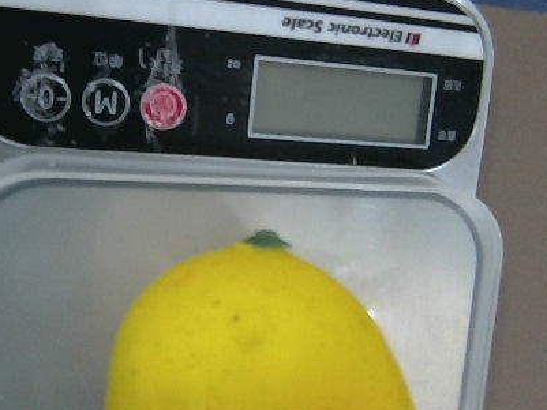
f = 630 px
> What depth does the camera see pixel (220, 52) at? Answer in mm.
Pixel (220, 52) sits about 156 mm away.
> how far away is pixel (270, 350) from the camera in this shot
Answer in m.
The camera is 0.131 m from pixel (270, 350).
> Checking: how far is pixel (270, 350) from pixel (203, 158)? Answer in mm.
53 mm
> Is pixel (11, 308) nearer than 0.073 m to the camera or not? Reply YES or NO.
NO
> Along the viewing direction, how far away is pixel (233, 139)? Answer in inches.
Roughly 6.4 in from the viewpoint.
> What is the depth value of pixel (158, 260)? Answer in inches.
Depth: 6.2 in.
